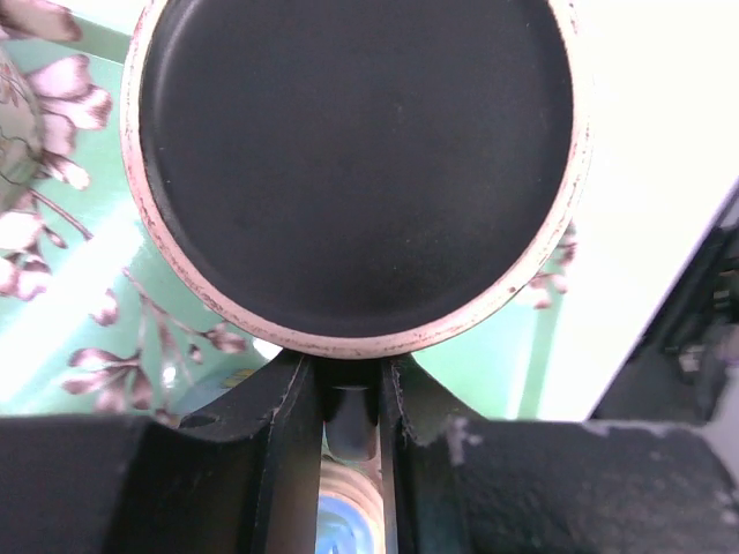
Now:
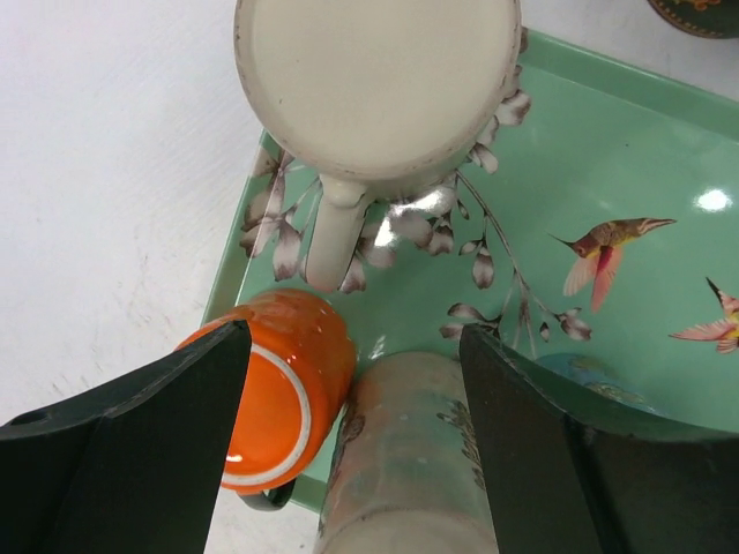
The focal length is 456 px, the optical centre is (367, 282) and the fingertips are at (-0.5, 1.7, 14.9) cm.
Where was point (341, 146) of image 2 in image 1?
out of view
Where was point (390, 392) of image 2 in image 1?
out of view
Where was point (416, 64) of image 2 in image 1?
out of view
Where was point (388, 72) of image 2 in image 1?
out of view
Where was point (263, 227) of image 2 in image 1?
out of view
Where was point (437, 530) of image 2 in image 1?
out of view
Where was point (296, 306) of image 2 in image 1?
out of view
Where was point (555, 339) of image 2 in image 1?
[210, 359]
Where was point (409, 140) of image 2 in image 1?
out of view
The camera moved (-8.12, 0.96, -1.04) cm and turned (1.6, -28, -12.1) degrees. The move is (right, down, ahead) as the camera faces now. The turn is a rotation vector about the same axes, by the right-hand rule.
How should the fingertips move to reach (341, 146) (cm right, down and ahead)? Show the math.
In image 1: out of view, so can't triangulate
Estimated depth ≈ 16.4 cm
Right of the camera = (x - centre x) × depth / focal length = (341 - 367) × 16.4 / 456 = -0.9 cm
Down from the camera = (y - centre y) × depth / focal length = (146 - 282) × 16.4 / 456 = -4.9 cm
Offset = (right, down, depth) - fingertips = (-0.9, -4.9, 16.4) - (-0.5, 1.7, 14.9) = (-0.4, -6.6, 1.5) cm
Between the fingers? no
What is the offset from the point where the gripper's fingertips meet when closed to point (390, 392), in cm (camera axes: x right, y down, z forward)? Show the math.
In image 1: out of view, so can't triangulate
Estimated depth ≈ 22.9 cm
Right of the camera = (x - centre x) × depth / focal length = (390 - 367) × 22.9 / 456 = 1.2 cm
Down from the camera = (y - centre y) × depth / focal length = (392 - 282) × 22.9 / 456 = 5.5 cm
Offset = (right, down, depth) - fingertips = (1.2, 5.5, 22.9) - (-0.5, 1.7, 14.9) = (1.7, 3.8, 8.0) cm
Between the fingers? no
